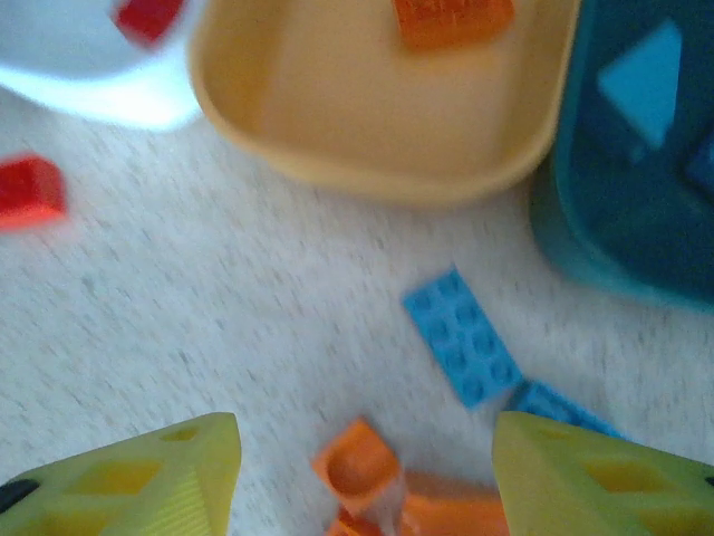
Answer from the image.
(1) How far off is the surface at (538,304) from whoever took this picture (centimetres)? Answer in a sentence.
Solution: The surface at (538,304) has a depth from the camera of 23.1 cm.
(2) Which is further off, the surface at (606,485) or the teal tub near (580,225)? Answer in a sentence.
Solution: Comparing the teal tub near (580,225) and the surface at (606,485), the more distant object is the teal tub near (580,225).
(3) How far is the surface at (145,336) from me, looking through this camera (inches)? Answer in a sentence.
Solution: The surface at (145,336) is at a depth of 9.4 in.
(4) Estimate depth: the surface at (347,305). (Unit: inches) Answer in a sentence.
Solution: The distance between the lens and the surface at (347,305) is 9.3 in.
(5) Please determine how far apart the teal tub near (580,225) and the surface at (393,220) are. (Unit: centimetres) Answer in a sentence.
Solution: The Euclidean distance from the teal tub near (580,225) to the surface at (393,220) measures 10.1 cm.
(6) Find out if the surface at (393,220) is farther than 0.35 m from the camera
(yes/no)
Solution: No
